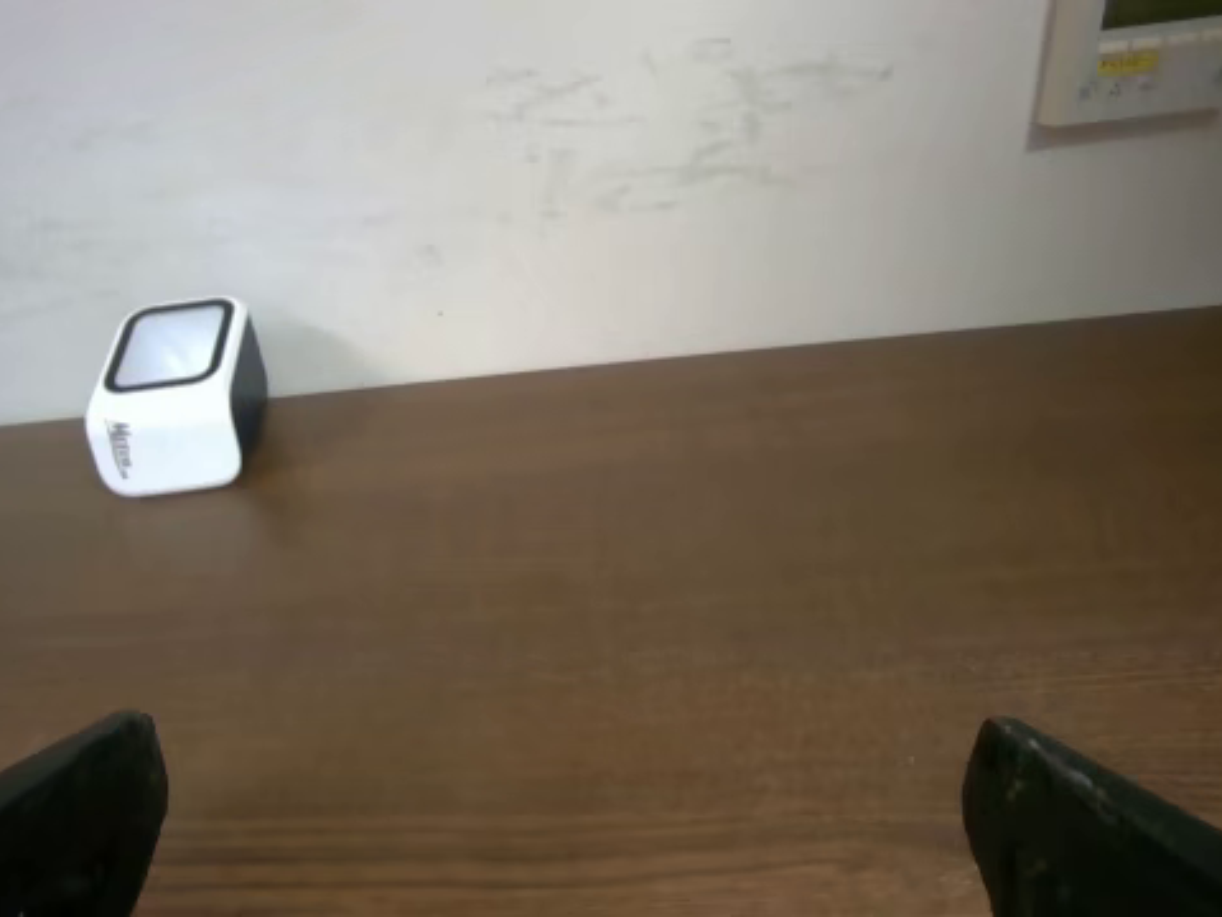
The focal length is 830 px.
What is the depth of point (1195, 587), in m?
0.349
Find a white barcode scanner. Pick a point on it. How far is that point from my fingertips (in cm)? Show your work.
Where the fingertips would meet: at (558, 758), depth: about 9.5 cm
White barcode scanner: at (179, 396), depth: about 49.8 cm
Forward = object depth - fingertip depth = 49.8 - 9.5 = 40.3 cm
Right of the fingertips: about -23.0 cm
Down from the fingertips: about -7.1 cm
Distance = sqrt(forward^2 + right^2 + down^2) = sqrt(40.3^2 + (-23.0)^2 + (-7.1)^2) = 46.9 cm
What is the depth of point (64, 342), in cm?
62.5
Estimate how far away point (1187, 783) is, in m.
0.272
